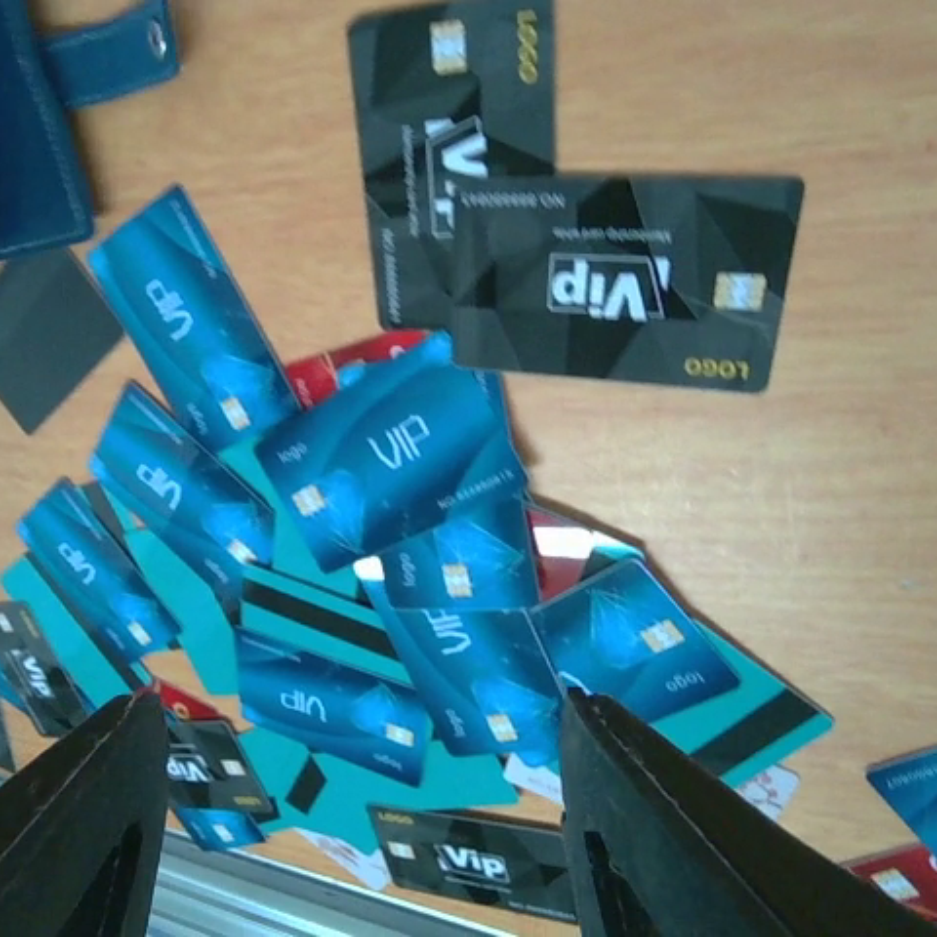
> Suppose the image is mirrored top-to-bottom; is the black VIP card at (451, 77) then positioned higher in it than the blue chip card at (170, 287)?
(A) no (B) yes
A
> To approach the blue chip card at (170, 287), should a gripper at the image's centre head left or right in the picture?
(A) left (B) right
A
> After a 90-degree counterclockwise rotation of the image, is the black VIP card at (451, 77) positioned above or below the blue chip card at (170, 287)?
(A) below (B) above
B
